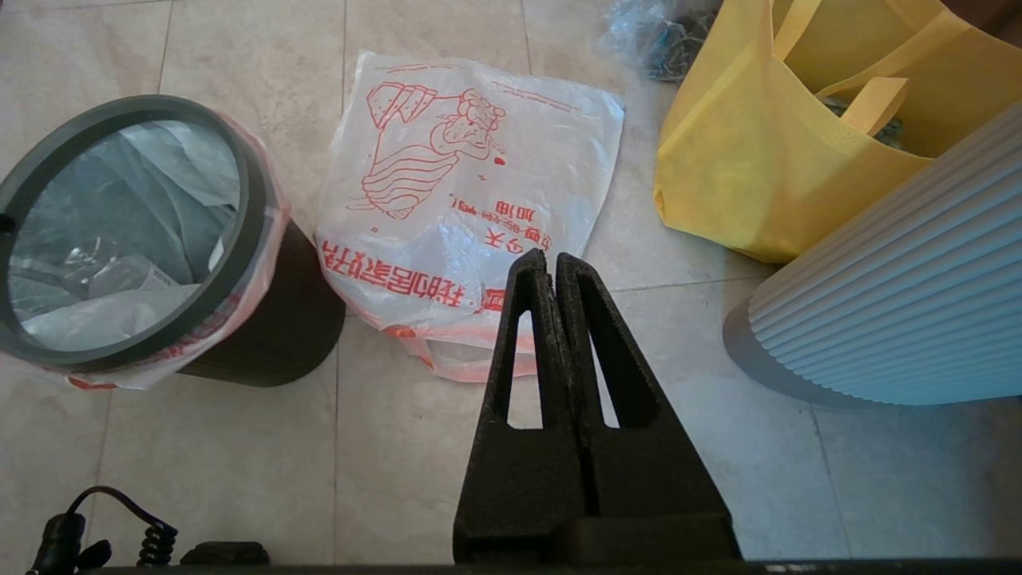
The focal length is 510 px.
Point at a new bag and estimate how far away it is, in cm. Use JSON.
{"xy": [471, 184], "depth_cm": 60.0}
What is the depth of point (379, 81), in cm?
70.5
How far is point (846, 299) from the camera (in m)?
0.369
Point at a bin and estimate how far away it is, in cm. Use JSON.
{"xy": [271, 335], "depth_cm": 54.3}
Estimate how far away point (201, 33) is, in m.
0.792
